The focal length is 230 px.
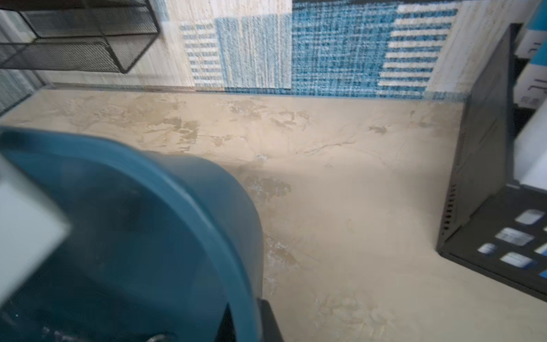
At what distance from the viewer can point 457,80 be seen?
1.287 ft

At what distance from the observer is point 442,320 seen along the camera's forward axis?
18.9 centimetres

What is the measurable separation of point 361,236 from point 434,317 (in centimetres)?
7.6

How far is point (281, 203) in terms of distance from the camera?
0.873ft

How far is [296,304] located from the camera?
197mm

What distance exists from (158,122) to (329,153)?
0.935 feet

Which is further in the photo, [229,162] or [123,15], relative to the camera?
[123,15]

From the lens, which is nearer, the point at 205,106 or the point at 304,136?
the point at 304,136

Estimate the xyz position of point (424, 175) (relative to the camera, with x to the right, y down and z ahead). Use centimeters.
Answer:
(16.7, 0.5, 28.4)

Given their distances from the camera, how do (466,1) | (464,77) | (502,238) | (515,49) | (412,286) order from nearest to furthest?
(502,238)
(412,286)
(515,49)
(466,1)
(464,77)

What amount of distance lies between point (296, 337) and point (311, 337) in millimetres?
11

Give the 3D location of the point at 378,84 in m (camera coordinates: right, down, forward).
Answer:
(0.170, -0.132, 0.415)

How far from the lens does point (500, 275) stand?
0.20m

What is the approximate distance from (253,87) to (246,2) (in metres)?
0.13

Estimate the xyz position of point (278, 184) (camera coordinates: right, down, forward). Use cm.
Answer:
(0.4, 1.6, 28.4)

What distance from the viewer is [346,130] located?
344mm

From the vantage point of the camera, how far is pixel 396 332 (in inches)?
7.24

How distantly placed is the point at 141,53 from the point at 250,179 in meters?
0.28

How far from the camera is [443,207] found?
25.5 cm

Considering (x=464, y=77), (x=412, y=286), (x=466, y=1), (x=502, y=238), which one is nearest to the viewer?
(x=502, y=238)

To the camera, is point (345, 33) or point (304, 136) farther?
point (345, 33)

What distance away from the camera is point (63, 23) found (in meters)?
0.45

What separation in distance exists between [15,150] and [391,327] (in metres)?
0.23
